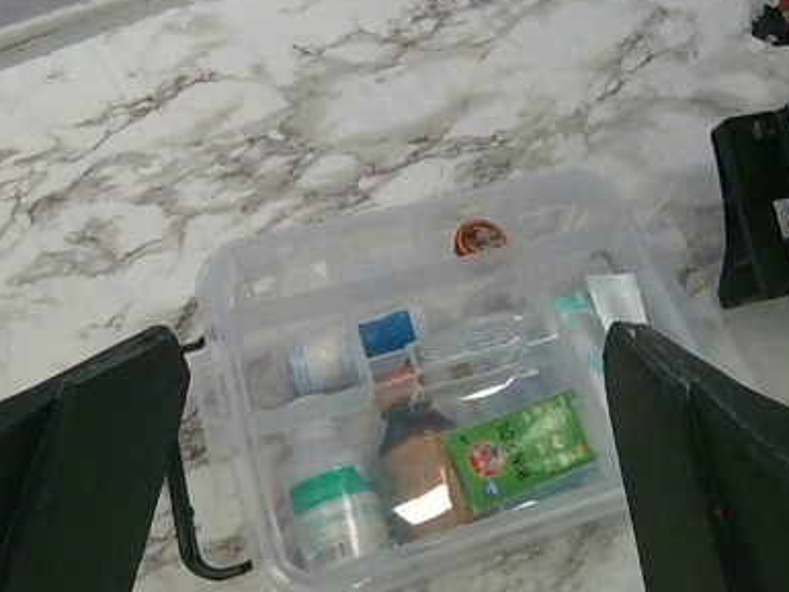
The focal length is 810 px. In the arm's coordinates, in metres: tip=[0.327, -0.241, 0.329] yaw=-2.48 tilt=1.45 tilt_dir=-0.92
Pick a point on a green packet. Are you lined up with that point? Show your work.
Green packet: pixel (523, 453)
Going straight down, the gripper lands at: (355, 563)
Gap right in the image ≈ 0.066 m
Gap up in the image ≈ 0.041 m
Image right, in the arm's axes = (cos(yaw), sin(yaw)) = (cos(-2.48), sin(-2.48)) = (-0.789, -0.614)
Image up, in the arm's axes = (-sin(yaw), cos(yaw)) = (0.614, -0.789)
Move = gap right * image right + gap up * image up = 0.066 * (-0.789, -0.614) + 0.041 * (0.614, -0.789) = (-0.027, -0.073) m
Goal = tip + move = (0.327, -0.241) + (-0.027, -0.073) = (0.300, -0.314) m
Length of the move = sqrt((-0.027)^2 + (-0.073)^2) = 0.078 m
Lined up (within 0.02 m)? 0.078 >= 0.02, so no
